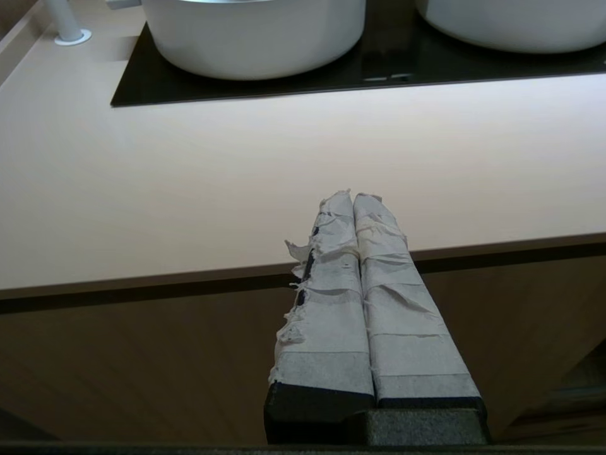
Looking at this photo, what's the depth of the cabinet seen at (103, 366) (cm)? Tell me briefly. 42.9 centimeters or so.
What's the extra depth of the point at (245, 383) beyond the point at (584, 291) (cm)? Tell me briefly. Close to 7.9 centimeters.
Is the distance from the camera to the point at (85, 105) greater than the distance to the point at (213, 227)? (Y/N) Y
Along the viewing direction, how far away is the point at (388, 81) (cm)? Answer in a sentence. The camera is 52.8 centimeters from the point at (388, 81).
